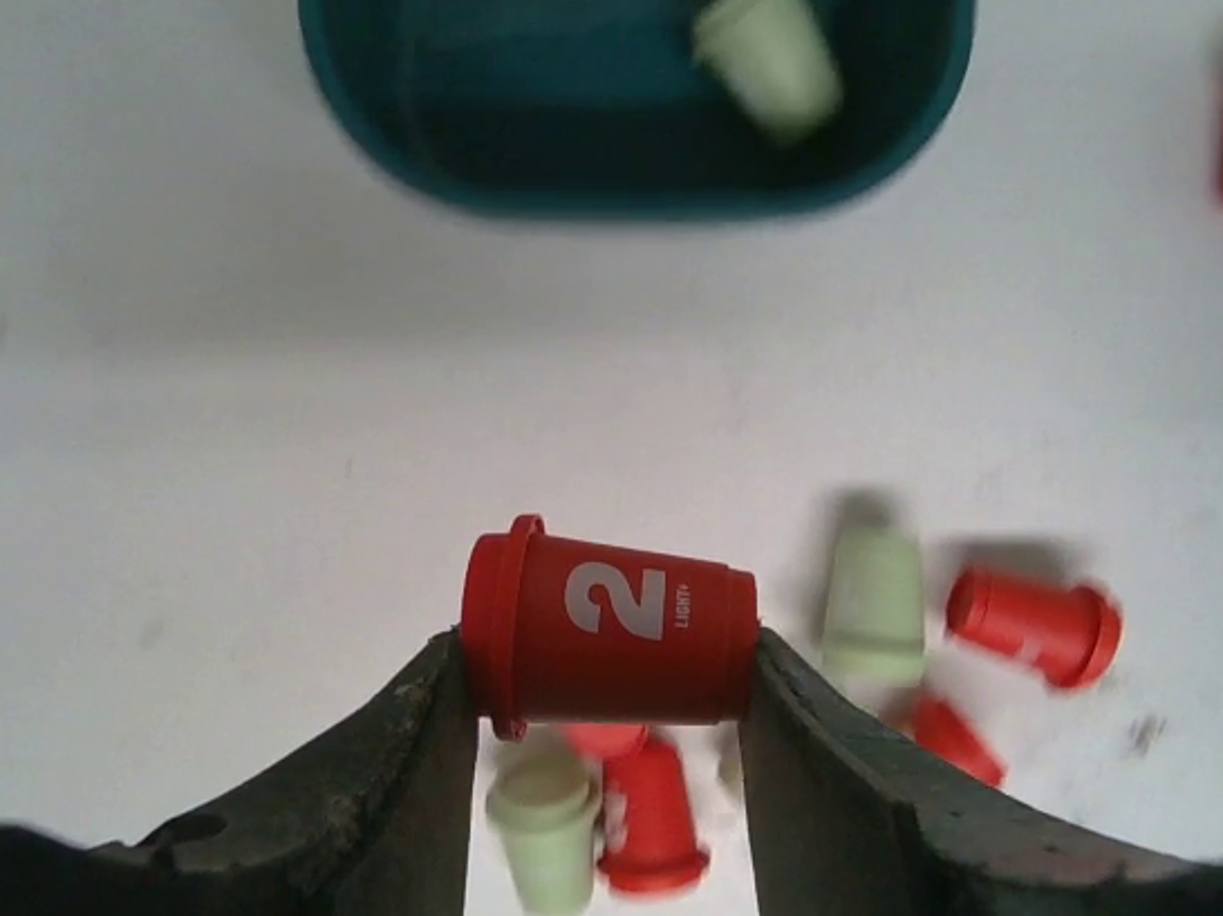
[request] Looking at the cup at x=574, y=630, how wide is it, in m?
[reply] 0.025 m
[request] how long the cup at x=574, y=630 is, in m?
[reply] 0.044 m
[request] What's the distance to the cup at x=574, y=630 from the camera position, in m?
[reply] 0.124 m
